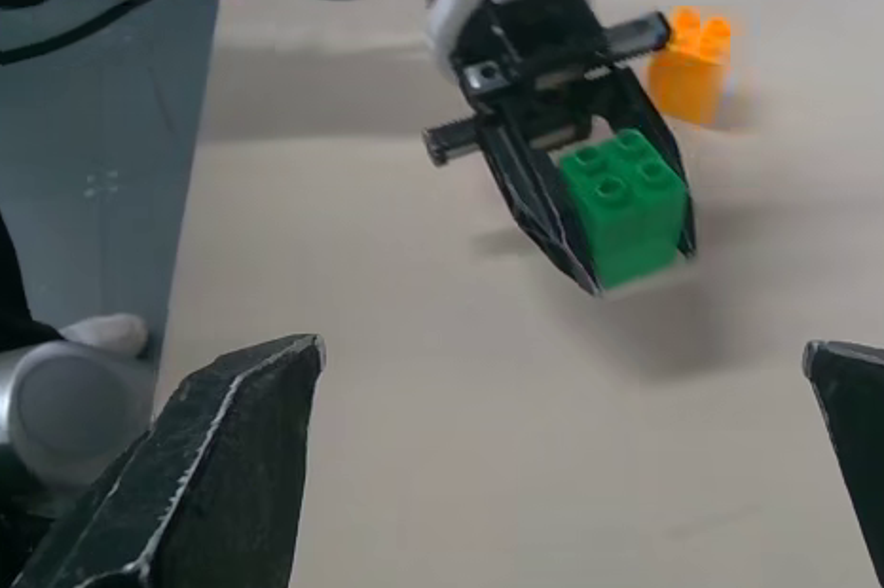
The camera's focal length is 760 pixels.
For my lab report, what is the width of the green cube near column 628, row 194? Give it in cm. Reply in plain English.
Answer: A grasp on the green cube near column 628, row 194 requires a jaw opening of about 3.6 cm.
